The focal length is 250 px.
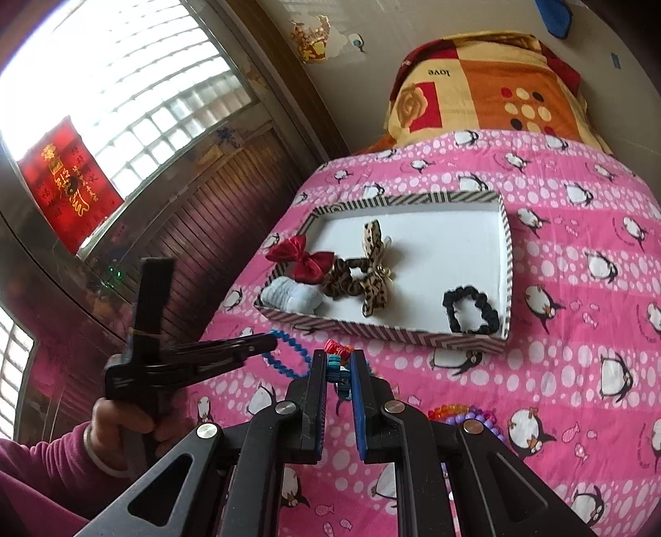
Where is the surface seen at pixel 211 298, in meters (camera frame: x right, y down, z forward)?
(-0.304, 0.013, 0.588)

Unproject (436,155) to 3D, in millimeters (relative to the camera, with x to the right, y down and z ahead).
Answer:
(206, -275, 426)

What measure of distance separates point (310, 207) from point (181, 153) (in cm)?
34.6

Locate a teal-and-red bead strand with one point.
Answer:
(338, 360)

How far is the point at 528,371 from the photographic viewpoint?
0.180 meters

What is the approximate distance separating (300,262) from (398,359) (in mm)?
205

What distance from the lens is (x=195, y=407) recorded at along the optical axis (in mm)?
335

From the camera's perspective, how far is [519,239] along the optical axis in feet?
0.871

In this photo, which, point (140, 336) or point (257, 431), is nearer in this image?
point (257, 431)

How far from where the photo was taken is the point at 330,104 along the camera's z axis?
0.723m

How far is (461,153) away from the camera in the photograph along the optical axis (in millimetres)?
385

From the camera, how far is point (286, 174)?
2.379 ft

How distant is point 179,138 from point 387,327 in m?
0.610

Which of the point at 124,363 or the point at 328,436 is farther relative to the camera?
the point at 328,436

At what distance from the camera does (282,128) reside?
2.187ft

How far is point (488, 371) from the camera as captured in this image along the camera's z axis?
20.2cm

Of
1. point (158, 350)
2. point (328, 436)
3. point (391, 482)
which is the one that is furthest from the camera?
point (328, 436)

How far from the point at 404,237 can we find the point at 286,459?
34.3 centimetres
